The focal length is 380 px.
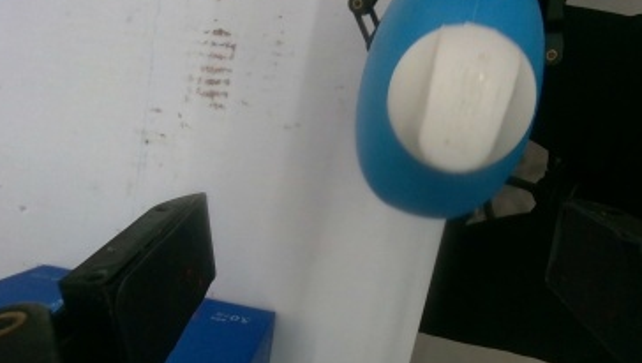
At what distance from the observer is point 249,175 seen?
0.391m

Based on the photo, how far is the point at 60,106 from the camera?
1.294ft

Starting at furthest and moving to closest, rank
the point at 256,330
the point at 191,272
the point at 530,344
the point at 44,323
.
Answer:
the point at 530,344 > the point at 256,330 > the point at 191,272 > the point at 44,323

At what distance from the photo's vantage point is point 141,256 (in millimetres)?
70

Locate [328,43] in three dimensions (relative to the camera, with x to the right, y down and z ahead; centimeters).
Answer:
(0.8, -13.6, 37.8)

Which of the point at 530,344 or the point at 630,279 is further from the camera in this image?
the point at 530,344

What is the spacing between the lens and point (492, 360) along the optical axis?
43.51 inches

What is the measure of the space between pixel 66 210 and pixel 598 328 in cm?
45.8

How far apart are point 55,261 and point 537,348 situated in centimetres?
58.9

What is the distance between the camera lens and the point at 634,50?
433mm

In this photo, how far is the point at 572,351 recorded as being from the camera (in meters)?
0.481

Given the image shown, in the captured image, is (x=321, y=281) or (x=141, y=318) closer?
(x=141, y=318)

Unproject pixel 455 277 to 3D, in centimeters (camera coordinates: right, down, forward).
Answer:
(18.1, 12.9, 50.2)

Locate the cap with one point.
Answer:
(459, 97)

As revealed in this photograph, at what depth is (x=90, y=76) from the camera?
0.390 metres

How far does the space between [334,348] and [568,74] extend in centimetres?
43.0

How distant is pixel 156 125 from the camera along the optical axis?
392mm

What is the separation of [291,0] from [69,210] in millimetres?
310
